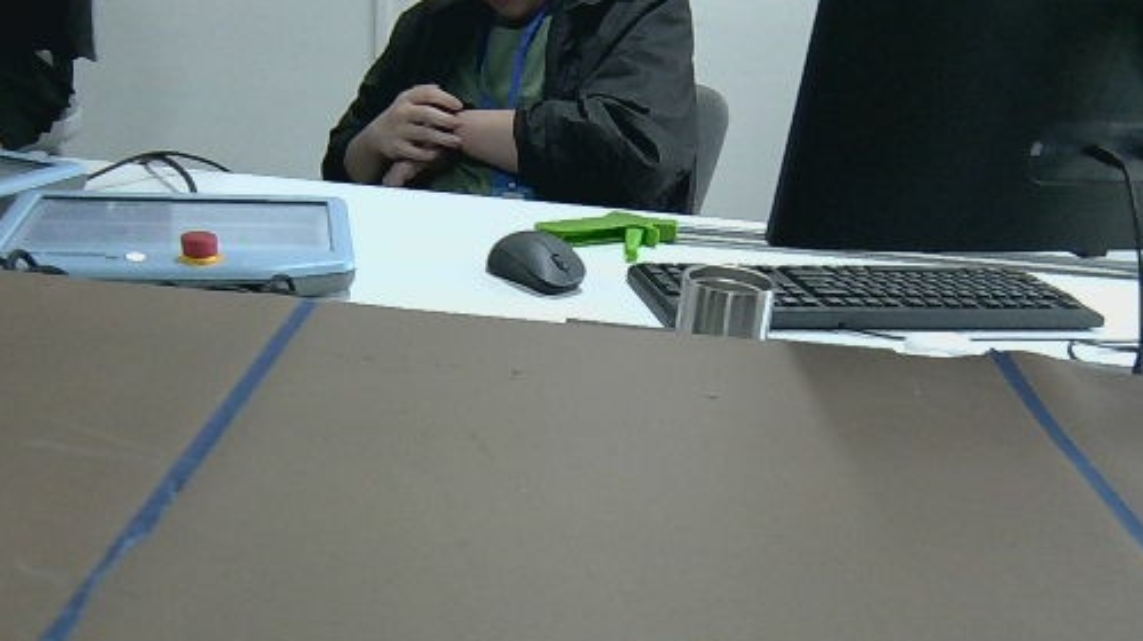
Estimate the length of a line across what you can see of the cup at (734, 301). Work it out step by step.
Real size ~ 5.4 cm
Edge pixels: (680, 297), (769, 304)
Apparent size = sqrt((769 - 680)**2 + (304 - 297)**2) = 89 px
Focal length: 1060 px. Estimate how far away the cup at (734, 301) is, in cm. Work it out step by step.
Depth = focal length * real size / apparent size = 1060 * 5.4 / 89 = 64.3 cm
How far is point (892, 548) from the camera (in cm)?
42.1
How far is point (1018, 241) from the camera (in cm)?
72.1
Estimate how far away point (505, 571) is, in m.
0.380
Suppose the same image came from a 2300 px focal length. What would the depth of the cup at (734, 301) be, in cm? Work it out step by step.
Depth = focal length * real size / apparent size = 2300 * 5.4 / 89 = 139.6 cm
